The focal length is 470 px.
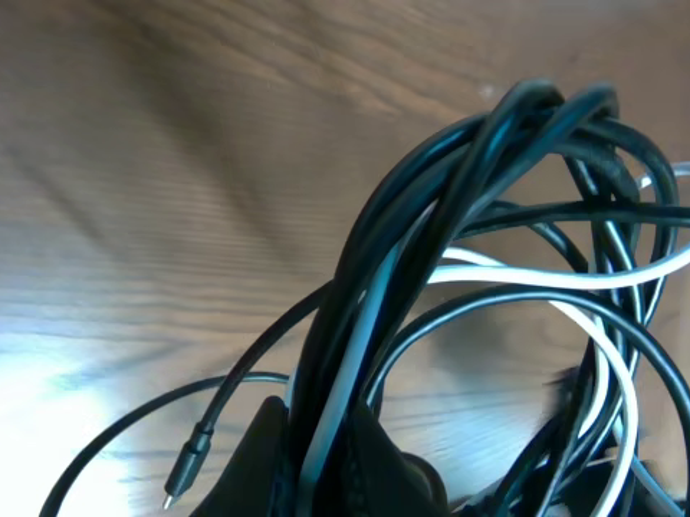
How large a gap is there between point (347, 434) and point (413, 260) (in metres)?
0.032

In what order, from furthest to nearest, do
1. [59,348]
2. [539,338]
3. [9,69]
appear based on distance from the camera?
1. [539,338]
2. [59,348]
3. [9,69]

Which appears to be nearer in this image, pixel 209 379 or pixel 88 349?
pixel 88 349

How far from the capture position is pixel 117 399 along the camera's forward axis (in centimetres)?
27.8

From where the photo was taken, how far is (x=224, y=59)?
0.964 feet

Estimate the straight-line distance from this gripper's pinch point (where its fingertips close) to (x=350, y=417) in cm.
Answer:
1.6

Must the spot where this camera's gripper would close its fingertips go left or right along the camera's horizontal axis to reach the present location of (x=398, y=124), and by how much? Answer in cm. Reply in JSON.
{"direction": "right", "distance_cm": 5.0}

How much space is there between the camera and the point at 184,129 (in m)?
0.284

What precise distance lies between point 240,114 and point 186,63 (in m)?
0.045

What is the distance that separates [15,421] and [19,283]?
7.8cm

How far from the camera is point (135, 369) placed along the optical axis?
282mm

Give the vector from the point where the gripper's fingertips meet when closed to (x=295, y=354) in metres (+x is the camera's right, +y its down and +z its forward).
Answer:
(-0.029, 0.034, 0.236)

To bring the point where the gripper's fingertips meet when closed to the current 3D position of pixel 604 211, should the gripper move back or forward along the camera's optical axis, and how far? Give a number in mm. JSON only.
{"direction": "forward", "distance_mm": 19}

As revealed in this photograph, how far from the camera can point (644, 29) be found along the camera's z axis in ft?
1.997

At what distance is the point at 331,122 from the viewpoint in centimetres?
34.7

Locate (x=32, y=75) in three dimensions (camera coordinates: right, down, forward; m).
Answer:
(-0.165, -0.096, 0.234)

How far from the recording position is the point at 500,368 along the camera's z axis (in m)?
0.506

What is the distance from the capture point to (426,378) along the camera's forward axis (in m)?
0.439

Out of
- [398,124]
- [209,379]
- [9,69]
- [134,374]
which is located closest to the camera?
[9,69]

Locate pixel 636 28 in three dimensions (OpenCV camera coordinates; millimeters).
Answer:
(358, -285, 596)

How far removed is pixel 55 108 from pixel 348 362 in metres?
0.245

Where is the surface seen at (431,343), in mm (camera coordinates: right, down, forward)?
(79, 79, 438)

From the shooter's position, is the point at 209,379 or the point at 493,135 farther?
the point at 209,379

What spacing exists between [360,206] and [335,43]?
4.77 inches

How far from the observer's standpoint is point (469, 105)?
0.432m

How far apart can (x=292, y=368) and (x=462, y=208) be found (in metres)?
0.269

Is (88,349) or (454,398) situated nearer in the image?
(88,349)
